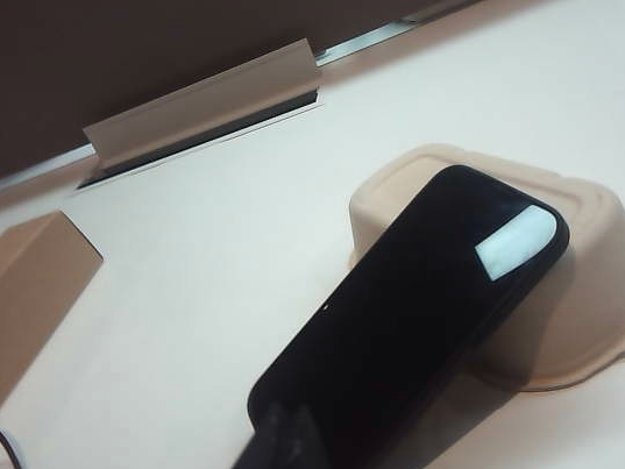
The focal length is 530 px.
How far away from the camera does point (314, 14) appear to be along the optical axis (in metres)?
0.718

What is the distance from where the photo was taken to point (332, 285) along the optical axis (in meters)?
0.354

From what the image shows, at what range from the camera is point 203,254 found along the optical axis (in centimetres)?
46.4

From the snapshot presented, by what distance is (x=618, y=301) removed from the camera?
0.227 m

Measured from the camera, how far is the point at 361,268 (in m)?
0.262

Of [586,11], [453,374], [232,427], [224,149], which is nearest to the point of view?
[453,374]

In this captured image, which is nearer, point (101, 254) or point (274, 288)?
point (274, 288)

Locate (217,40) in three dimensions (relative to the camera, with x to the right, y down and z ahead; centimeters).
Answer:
(-13.4, -27.4, 74.9)

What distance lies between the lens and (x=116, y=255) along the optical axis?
1.763 feet

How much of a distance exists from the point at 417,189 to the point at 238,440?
0.170 meters

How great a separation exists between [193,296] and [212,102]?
16.81 inches

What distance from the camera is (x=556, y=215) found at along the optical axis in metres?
0.212

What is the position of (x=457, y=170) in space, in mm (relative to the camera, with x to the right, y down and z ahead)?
(73, -32, 260)

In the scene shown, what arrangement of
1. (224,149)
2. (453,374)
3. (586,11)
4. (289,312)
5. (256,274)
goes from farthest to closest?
1. (224,149)
2. (586,11)
3. (256,274)
4. (289,312)
5. (453,374)

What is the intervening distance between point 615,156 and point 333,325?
8.88 inches

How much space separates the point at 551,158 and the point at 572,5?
1.011ft

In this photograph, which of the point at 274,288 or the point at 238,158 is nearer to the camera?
the point at 274,288

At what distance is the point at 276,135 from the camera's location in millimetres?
624

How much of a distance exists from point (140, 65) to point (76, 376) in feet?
1.723

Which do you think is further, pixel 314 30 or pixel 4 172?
pixel 4 172

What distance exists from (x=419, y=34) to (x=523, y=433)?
1.970ft

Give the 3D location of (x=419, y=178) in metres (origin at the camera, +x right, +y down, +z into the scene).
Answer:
(0.065, -0.034, 0.317)

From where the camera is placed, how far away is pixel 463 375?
257 millimetres
